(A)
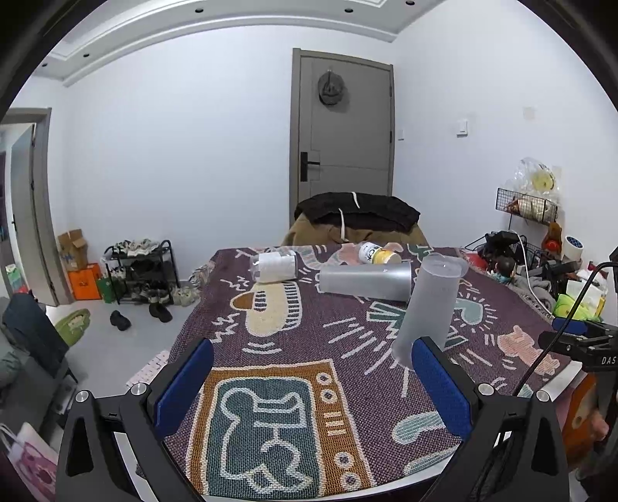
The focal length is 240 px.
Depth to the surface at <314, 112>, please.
1.59 meters

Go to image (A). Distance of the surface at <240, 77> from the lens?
1.36 meters

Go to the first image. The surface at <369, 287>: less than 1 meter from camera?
yes

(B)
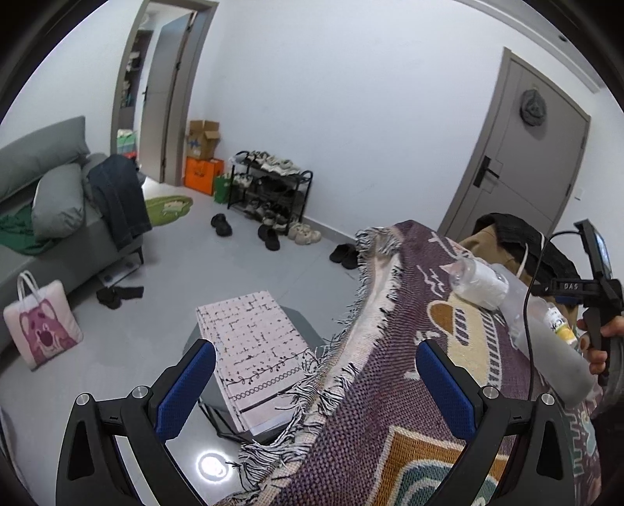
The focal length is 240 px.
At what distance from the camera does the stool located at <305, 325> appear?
0.65 meters

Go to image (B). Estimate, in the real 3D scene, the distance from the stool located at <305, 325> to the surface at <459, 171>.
1.49 meters

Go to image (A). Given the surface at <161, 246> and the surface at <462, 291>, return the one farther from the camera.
the surface at <161, 246>

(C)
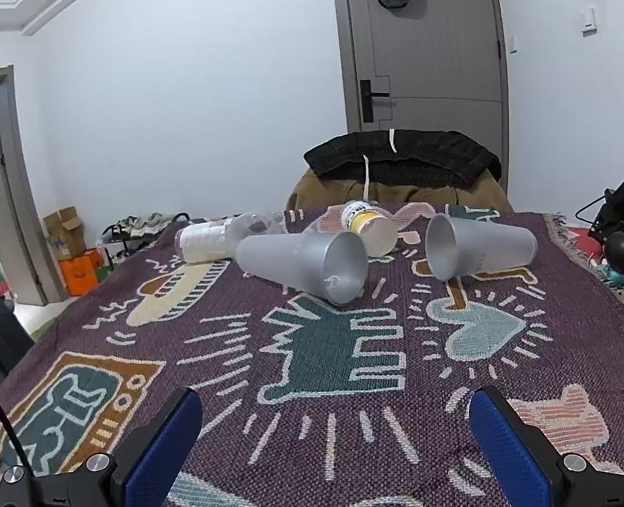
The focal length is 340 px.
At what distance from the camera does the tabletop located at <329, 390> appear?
0.28 meters

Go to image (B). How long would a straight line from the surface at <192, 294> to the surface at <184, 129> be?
1.80 meters

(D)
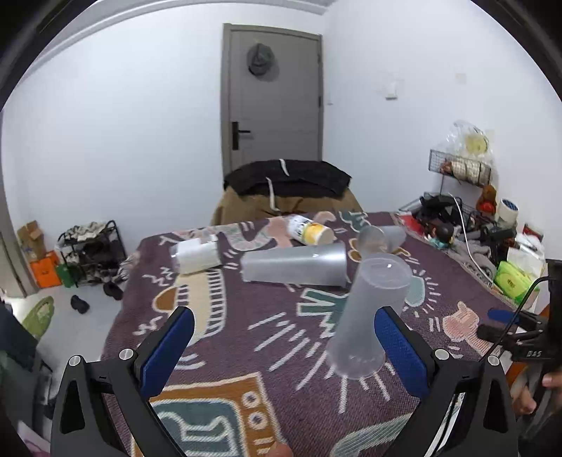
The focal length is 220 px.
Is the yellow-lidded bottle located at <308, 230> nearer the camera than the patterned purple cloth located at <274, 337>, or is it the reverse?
the patterned purple cloth

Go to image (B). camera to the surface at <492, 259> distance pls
0.59 meters

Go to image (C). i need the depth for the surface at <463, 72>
1.54 meters

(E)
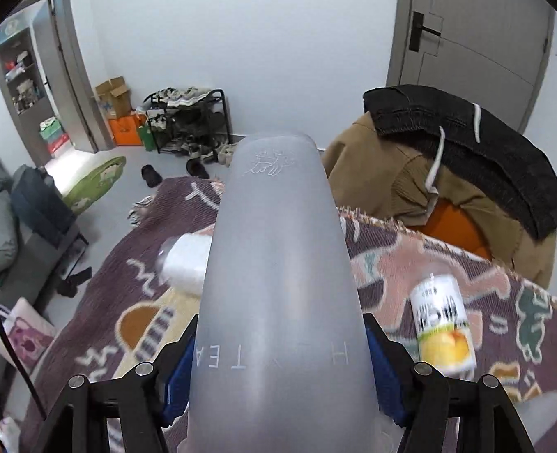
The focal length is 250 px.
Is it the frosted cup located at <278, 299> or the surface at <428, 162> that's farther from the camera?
the surface at <428, 162>

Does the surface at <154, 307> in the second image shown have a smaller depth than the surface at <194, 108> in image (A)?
yes

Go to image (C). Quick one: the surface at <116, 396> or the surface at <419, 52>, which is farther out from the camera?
the surface at <419, 52>

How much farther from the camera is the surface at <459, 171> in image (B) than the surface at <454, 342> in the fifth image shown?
1.15 meters

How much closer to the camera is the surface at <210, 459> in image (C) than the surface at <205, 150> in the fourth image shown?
1.32 meters

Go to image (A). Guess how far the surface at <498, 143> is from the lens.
0.78 meters

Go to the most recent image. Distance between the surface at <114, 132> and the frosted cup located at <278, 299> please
2.76 meters

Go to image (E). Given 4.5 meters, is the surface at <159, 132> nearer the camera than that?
yes

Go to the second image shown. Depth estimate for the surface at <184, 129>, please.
1.83 meters

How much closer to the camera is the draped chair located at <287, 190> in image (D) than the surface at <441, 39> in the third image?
0.67 meters

